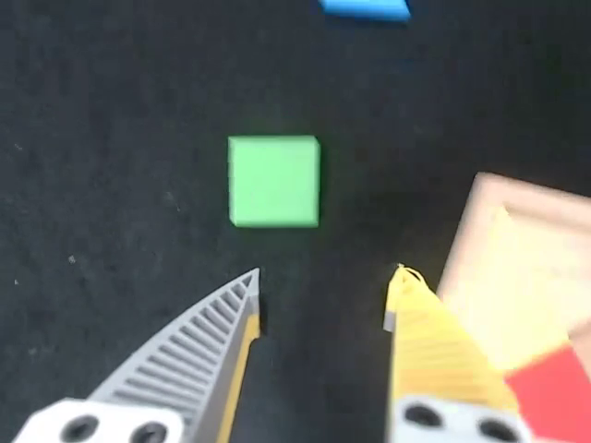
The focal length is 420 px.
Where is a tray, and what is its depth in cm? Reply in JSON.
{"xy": [466, 231], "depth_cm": 17.8}
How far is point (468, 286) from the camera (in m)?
0.179
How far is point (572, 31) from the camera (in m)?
0.169
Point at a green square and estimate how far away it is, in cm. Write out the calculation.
Location: (274, 181)
Edges: (228, 181), (319, 181)
Apparent span = 319 - 228 = 91 px
Real span ≈ 3.7 cm
Distance from the camera = focal length * real span / apparent span = 420 * 3.7 / 91 = 17.1 cm
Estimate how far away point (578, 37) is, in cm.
17.0
